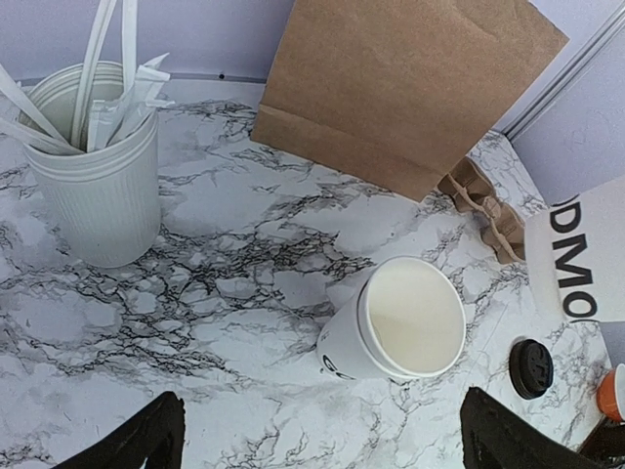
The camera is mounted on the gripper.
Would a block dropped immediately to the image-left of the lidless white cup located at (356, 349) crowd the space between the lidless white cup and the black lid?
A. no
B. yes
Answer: A
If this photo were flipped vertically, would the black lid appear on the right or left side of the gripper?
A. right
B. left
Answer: A
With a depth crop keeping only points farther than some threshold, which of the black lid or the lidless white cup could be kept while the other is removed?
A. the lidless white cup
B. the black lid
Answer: B
